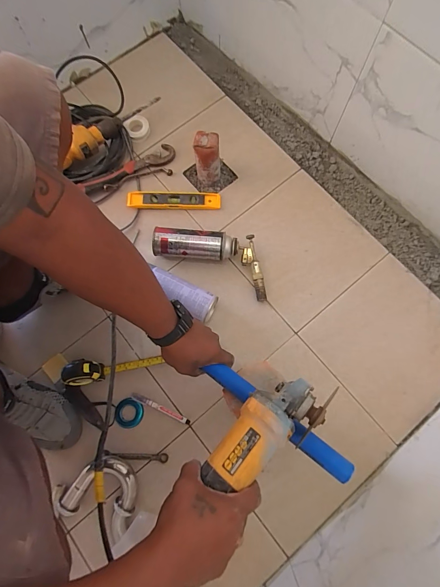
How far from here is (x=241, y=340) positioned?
0.717 meters

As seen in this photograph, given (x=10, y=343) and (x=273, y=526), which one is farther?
(x=10, y=343)

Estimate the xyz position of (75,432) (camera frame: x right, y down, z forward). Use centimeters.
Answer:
(-29.3, 28.2, 64.4)

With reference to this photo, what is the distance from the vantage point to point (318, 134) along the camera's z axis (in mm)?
828

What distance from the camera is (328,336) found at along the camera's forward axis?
2.308ft

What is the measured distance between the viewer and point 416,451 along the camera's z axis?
596mm

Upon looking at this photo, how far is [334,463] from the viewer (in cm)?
46.1

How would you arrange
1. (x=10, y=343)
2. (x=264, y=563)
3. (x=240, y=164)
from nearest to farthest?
(x=264, y=563) < (x=10, y=343) < (x=240, y=164)

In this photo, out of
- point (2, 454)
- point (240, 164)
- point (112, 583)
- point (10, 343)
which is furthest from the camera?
point (240, 164)

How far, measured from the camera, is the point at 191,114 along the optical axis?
0.886 metres

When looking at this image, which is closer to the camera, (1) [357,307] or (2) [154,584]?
(2) [154,584]

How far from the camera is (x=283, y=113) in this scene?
87.1 cm

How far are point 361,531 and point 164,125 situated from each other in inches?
39.50

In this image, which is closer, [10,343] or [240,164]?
[10,343]

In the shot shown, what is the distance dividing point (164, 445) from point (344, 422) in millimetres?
376

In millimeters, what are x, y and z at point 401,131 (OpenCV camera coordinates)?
(364, -326, 638)

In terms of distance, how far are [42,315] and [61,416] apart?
0.233 metres

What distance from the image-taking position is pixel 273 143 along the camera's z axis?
84.4cm

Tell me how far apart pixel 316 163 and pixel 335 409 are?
2.009 ft

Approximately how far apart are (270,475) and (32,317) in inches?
24.30

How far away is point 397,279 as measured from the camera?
73.1cm

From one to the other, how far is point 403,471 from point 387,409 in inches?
4.73

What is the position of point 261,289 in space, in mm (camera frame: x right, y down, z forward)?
(94, -9, 713)
